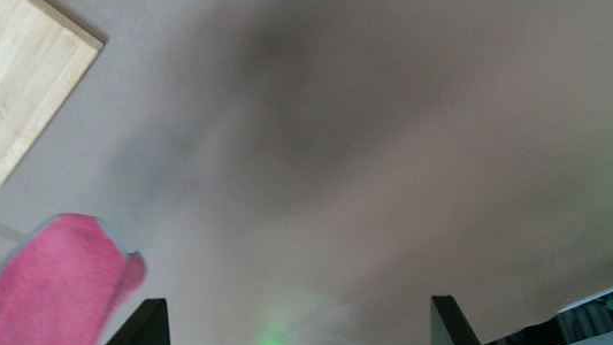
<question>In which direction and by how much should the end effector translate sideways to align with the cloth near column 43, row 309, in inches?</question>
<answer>7.9 in left.</answer>
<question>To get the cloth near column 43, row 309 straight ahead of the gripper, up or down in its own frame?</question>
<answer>Down.</answer>
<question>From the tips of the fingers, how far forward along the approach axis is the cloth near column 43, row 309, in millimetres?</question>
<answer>157 mm.</answer>
